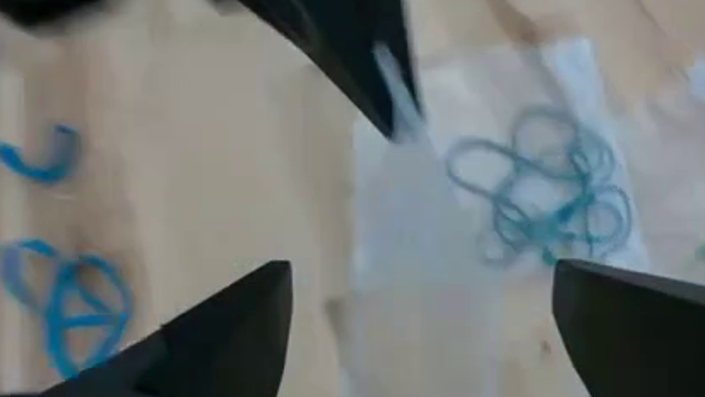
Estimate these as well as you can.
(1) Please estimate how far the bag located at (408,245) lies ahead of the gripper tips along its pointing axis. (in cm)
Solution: 18.5cm
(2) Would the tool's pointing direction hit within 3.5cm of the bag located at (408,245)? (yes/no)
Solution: no
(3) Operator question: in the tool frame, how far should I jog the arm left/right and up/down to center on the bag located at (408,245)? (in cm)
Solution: 1.0cm right, 8.5cm down
